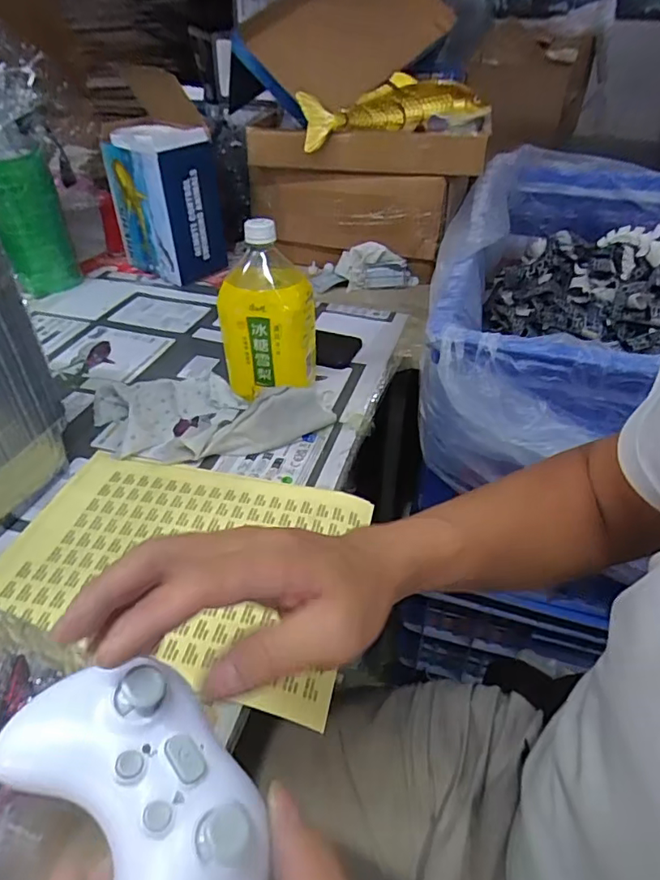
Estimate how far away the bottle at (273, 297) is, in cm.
59.9
